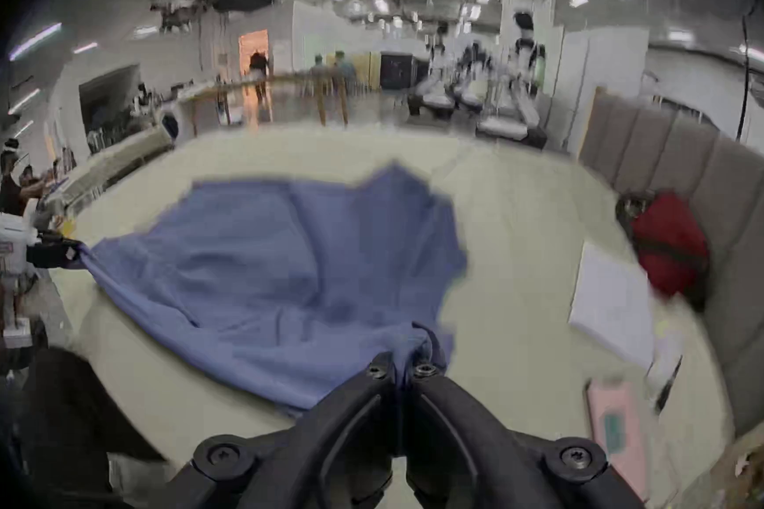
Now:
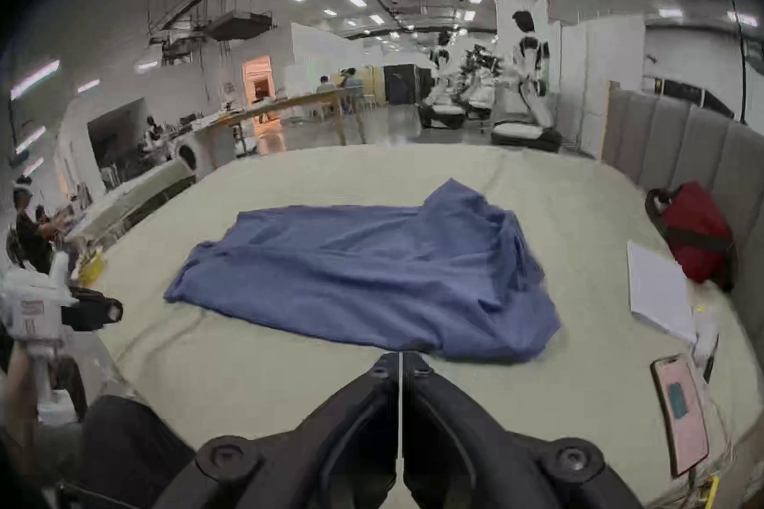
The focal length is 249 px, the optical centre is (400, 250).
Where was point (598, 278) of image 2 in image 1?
[539, 280]
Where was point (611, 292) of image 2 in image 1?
[552, 298]
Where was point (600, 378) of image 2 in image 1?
[513, 397]
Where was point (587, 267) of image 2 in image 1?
[529, 266]
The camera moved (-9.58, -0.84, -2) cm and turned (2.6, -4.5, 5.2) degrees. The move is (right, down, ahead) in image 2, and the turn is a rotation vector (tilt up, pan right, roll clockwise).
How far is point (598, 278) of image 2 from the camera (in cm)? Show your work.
Same point in image 1: (539, 280)
Lens distortion: too large to triangulate
Estimated depth: about 32.4 cm
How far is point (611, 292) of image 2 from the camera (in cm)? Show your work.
Same point in image 1: (552, 298)
Lens distortion: too large to triangulate
Estimated depth: about 29.7 cm
